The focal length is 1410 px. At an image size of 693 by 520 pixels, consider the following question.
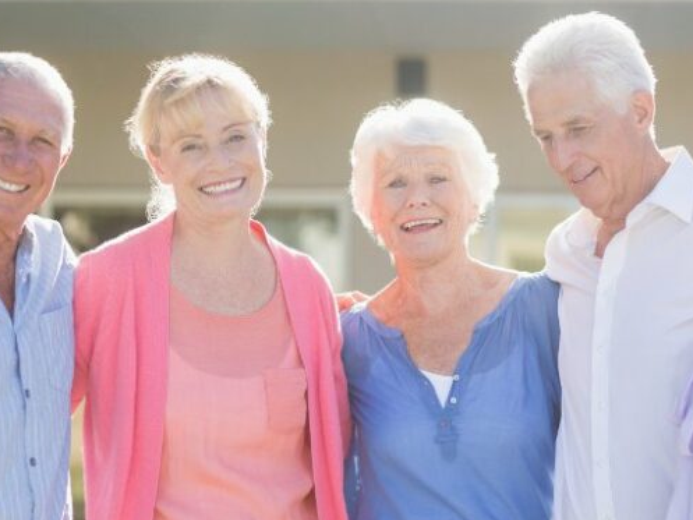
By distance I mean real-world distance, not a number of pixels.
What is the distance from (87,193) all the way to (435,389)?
445 centimetres

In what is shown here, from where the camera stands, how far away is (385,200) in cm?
367

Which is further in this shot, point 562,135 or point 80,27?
point 80,27

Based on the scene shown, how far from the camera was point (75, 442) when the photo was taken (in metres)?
7.42

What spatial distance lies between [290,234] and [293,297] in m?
4.11

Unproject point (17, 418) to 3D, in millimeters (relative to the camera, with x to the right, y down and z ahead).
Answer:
(-683, 330, 2920)

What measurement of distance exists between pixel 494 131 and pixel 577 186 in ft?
14.0

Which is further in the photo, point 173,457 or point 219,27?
point 219,27

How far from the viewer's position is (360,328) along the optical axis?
3.72m

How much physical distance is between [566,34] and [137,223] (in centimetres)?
466

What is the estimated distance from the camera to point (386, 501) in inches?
136

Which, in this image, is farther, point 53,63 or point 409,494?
point 53,63

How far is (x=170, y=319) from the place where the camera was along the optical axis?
336 centimetres

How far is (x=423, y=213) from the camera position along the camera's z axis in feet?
11.8

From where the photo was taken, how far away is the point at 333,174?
749 cm

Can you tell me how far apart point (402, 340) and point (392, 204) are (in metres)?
0.35

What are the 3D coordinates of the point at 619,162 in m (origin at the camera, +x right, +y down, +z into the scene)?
(0.63, -0.22, 3.25)

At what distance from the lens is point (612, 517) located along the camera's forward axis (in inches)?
122

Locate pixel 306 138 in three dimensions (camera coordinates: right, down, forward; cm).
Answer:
(-22, -64, 751)

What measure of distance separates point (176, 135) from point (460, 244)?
0.81 meters

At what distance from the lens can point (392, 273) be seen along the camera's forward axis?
24.5 feet
